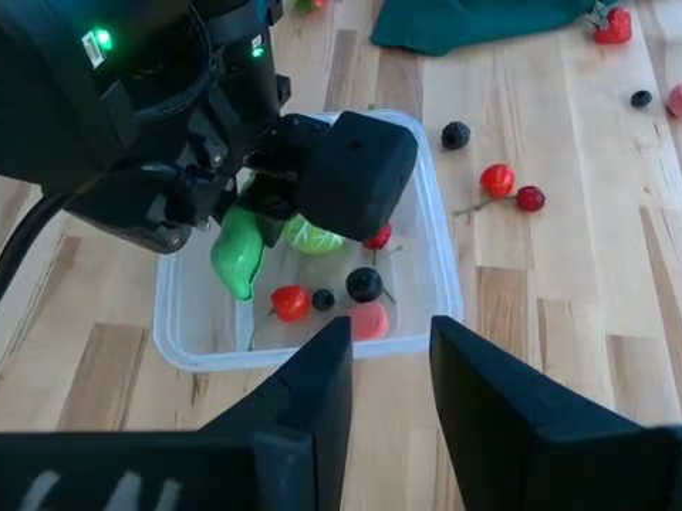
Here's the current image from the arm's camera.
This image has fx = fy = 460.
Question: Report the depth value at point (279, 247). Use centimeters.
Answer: 34.5 centimeters.

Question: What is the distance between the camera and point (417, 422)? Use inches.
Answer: Around 11.4 inches.

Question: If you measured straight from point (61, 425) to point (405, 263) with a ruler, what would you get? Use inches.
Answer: About 9.8 inches apart.

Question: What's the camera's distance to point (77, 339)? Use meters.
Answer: I'd say 0.312 meters.

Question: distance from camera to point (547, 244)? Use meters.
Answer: It's roughly 0.348 meters from the lens.

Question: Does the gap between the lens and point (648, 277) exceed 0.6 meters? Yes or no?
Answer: No

